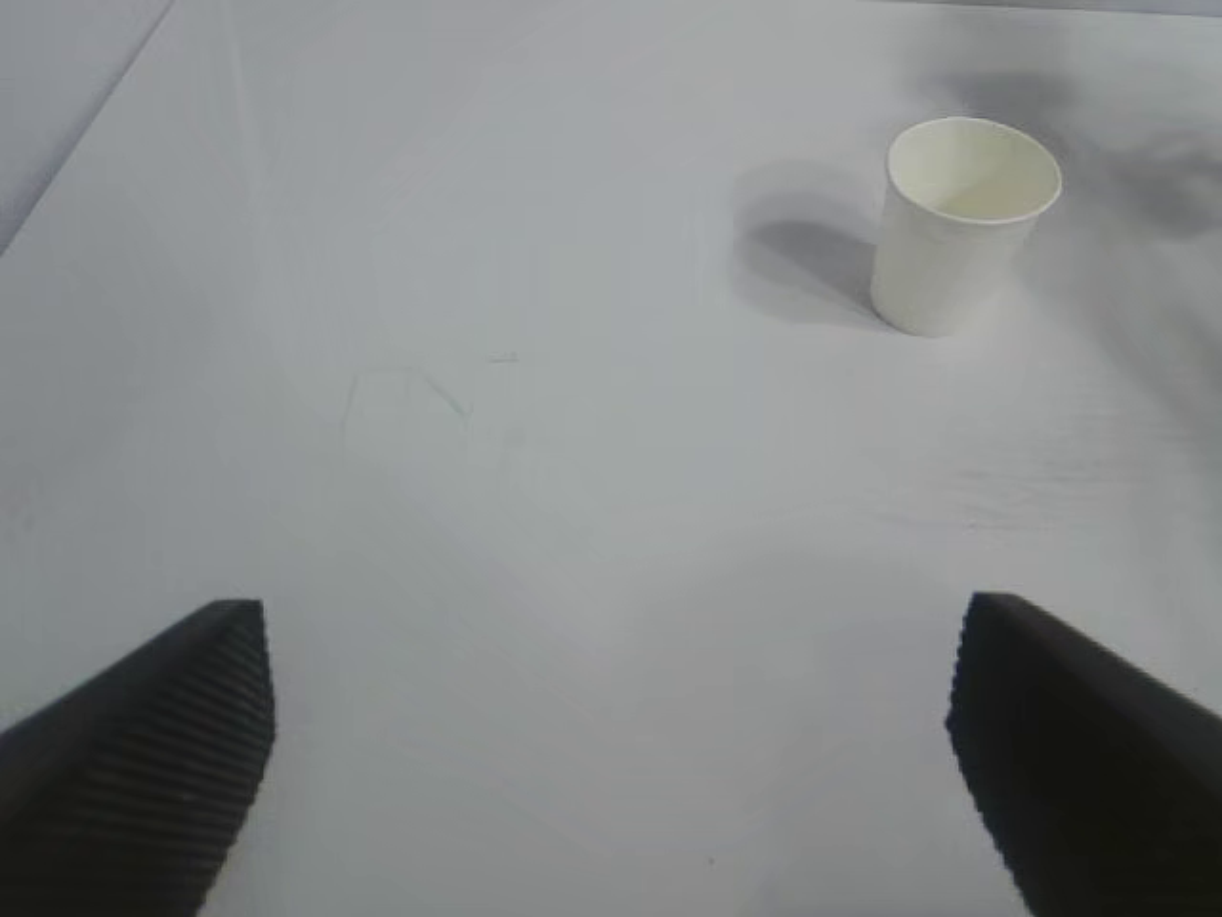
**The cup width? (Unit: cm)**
A gripper closing on the cup needs an opening of about 6.9 cm.

